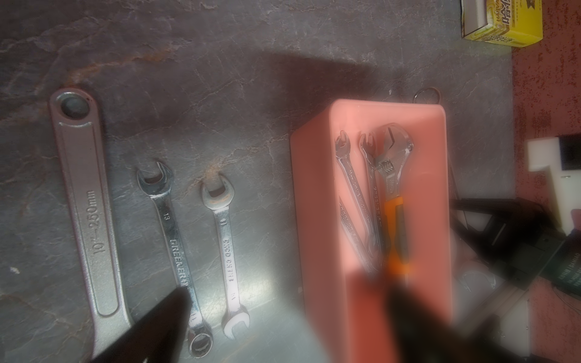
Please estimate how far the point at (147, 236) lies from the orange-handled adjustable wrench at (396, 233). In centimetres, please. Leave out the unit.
28
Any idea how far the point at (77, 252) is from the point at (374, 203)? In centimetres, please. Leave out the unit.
31
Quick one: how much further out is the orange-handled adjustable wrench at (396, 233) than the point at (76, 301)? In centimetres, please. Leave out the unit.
11
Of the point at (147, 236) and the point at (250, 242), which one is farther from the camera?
point at (250, 242)
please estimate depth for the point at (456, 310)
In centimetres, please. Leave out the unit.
41
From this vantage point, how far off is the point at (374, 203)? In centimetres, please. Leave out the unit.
28
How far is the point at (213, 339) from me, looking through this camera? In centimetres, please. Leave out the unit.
20
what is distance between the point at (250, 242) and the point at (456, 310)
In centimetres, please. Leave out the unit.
46
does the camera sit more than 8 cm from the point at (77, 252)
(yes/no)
yes
